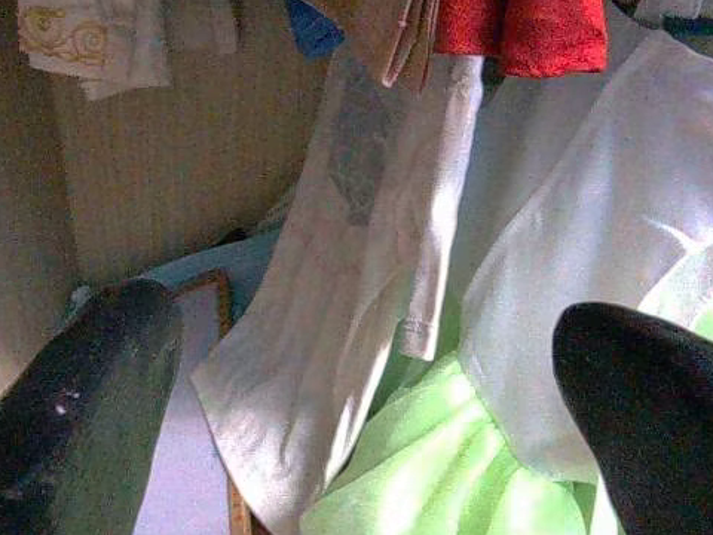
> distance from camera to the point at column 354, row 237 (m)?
0.449 m
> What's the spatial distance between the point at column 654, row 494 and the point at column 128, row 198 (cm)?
65.1 cm
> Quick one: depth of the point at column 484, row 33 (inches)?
7.2 in
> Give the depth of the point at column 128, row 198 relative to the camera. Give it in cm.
65.3 cm
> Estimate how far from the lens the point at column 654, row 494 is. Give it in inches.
3.1 in
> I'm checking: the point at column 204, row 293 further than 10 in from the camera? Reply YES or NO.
YES
